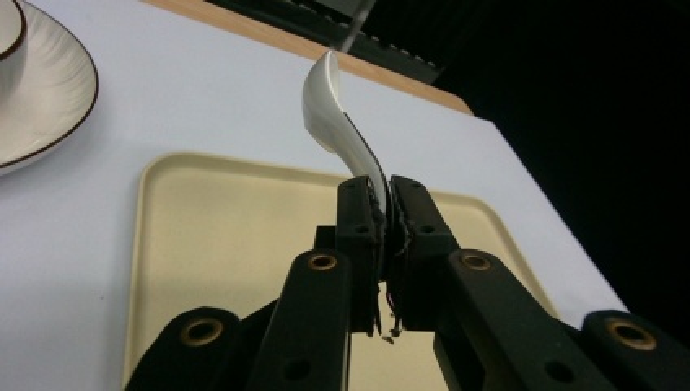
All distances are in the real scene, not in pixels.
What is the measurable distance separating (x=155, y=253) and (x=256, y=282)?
2.48 inches

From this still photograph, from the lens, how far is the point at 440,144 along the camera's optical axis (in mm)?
499

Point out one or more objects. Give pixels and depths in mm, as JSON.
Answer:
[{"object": "spoon", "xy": [329, 101], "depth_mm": 123}]

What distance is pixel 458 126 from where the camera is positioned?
0.577 m

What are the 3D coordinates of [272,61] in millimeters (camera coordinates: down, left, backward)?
(-160, 86, -418)

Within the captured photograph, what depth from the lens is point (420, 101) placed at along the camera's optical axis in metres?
0.562

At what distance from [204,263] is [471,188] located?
1.166 ft

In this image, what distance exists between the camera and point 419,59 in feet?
8.273

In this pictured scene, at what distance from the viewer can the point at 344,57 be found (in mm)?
567

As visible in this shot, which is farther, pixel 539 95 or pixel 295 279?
pixel 539 95

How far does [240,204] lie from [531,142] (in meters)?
1.089

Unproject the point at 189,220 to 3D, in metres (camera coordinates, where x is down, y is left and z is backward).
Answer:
(0.017, 0.103, -0.234)

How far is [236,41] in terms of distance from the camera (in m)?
0.406

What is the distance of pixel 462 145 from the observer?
53.7 centimetres

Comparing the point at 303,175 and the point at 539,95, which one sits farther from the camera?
the point at 539,95

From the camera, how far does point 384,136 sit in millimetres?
438

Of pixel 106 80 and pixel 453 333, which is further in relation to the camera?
pixel 106 80

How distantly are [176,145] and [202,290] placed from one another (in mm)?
120
